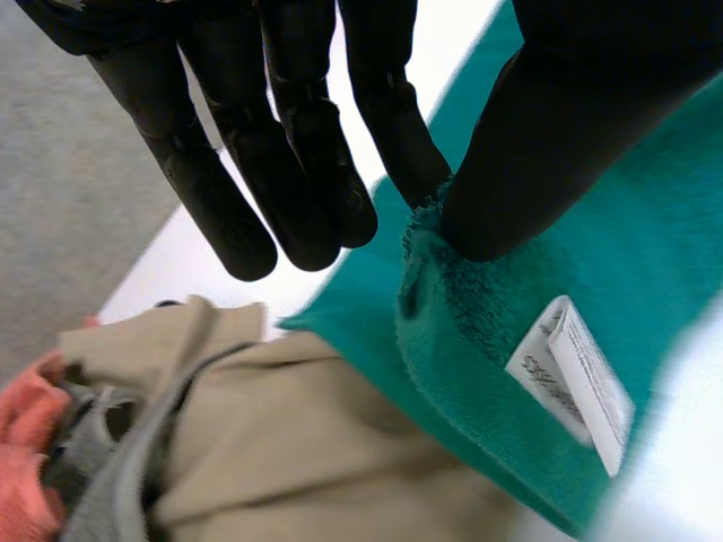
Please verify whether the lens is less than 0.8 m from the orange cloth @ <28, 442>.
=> Yes.
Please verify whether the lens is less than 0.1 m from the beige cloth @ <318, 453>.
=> No.
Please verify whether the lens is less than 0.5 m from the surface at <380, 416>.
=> Yes.
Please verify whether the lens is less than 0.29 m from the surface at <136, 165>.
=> No.
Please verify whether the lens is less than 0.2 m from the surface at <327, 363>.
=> No.
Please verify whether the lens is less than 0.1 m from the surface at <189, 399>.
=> No.
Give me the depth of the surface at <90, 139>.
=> About 0.554 m.
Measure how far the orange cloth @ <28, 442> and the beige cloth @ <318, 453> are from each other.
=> About 0.228 m.
